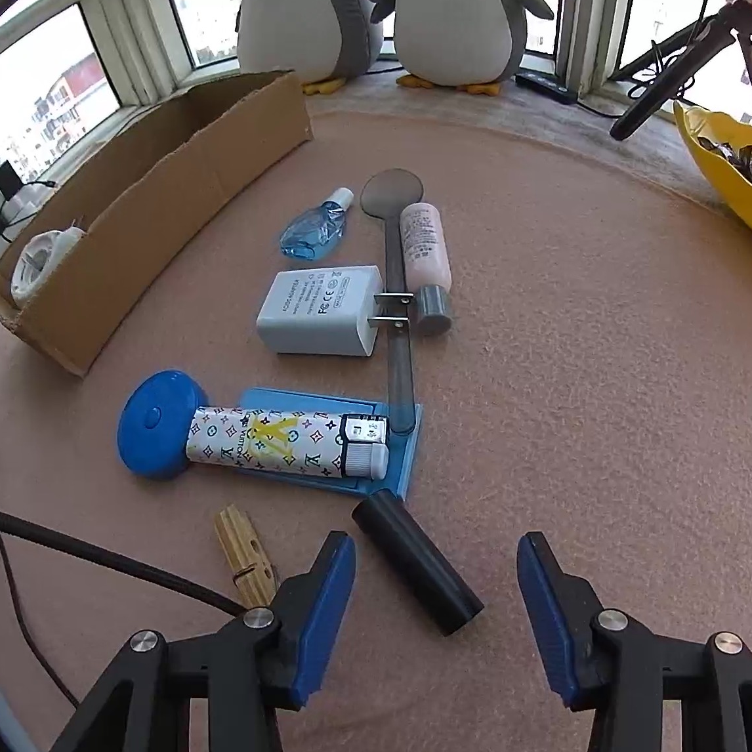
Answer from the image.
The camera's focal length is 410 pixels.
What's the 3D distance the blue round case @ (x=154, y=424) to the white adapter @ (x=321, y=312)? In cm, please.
Straight line: 8.8 cm.
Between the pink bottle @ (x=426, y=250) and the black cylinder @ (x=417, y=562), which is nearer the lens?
Pretty sure it's the black cylinder.
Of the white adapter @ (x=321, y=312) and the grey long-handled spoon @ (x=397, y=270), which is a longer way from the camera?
The grey long-handled spoon, by depth.
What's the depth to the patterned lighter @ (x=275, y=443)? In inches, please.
5.4 in, roughly.
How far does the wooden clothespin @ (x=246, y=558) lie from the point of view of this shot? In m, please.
About 0.125 m.
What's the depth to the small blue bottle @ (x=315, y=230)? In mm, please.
The camera is 180 mm from the small blue bottle @ (x=315, y=230).
